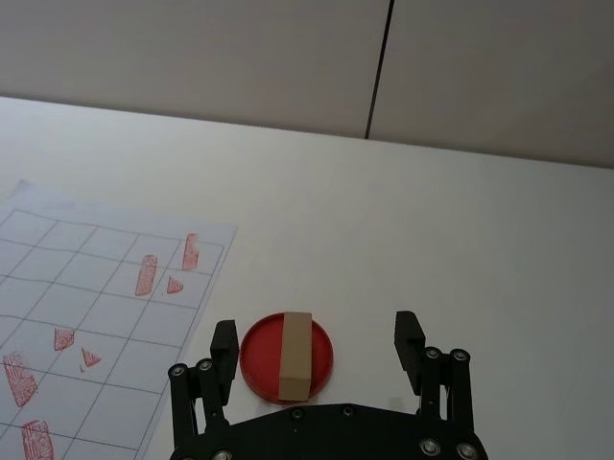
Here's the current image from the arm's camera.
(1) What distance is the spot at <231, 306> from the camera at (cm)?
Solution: 30.6 cm from the camera.
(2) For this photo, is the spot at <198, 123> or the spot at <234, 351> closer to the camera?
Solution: The spot at <234, 351> sits closer.
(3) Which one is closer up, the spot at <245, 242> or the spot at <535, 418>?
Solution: That's the spot at <535, 418>.
